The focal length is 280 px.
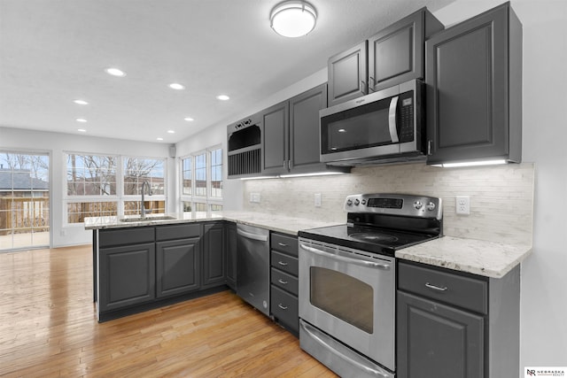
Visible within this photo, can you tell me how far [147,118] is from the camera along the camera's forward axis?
467cm

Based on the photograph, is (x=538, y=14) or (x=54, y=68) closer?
(x=538, y=14)

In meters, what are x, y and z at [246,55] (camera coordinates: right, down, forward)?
(-0.34, -1.23, 2.53)

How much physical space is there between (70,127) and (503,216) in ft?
21.6

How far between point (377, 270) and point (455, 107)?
39.4 inches

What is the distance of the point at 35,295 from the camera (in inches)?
123

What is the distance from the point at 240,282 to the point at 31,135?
18.3 ft

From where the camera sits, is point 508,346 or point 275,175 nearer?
point 508,346

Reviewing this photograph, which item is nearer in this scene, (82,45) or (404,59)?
(404,59)

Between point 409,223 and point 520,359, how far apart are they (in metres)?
0.93

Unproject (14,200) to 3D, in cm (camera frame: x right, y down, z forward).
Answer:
(-528, 23, 542)

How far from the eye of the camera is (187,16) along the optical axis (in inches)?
77.2

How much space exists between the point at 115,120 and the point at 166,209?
293 centimetres

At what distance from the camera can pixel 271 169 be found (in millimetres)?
2994

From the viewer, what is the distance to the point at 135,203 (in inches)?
264

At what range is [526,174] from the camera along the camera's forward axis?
1536 mm

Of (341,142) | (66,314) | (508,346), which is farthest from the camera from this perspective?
(66,314)

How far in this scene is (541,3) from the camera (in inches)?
59.4

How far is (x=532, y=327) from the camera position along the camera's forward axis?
59.4 inches

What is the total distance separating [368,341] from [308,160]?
1489 millimetres

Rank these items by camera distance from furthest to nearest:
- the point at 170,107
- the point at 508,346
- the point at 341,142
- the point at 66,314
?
the point at 170,107
the point at 66,314
the point at 341,142
the point at 508,346

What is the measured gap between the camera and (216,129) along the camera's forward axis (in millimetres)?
5070

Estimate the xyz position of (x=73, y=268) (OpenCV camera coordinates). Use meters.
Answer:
(-3.18, 1.21, 4.19)
